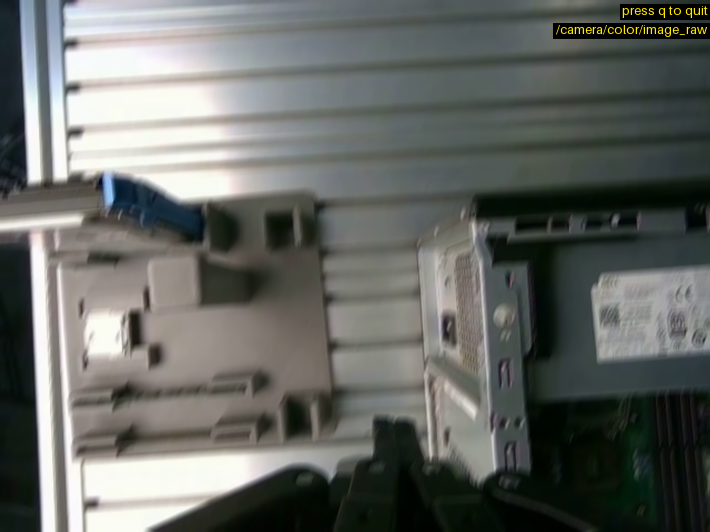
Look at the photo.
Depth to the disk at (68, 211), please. 22.1 cm.
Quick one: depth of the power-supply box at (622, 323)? 21.8 cm.
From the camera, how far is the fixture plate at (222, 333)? 36.5 cm.
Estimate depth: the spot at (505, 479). 10.9 cm.
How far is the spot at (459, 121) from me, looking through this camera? 37.9 cm.
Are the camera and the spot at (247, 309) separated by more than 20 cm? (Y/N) Y.
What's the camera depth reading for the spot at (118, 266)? 36.6 cm.
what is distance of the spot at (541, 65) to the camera 38.0 cm.
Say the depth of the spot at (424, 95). 37.9 cm.
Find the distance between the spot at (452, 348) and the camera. 33.6 cm.
